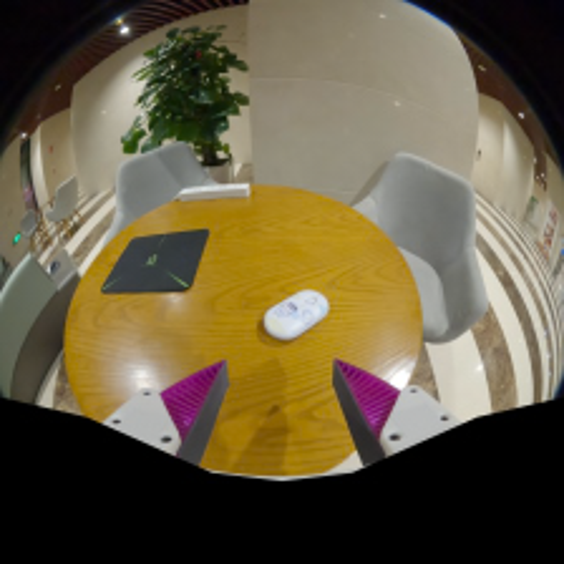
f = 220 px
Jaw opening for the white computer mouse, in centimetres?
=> Around 5.2 centimeters.
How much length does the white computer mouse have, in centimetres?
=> Around 10.4 centimeters.
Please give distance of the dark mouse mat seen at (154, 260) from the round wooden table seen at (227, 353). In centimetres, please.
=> Around 29.1 centimeters.
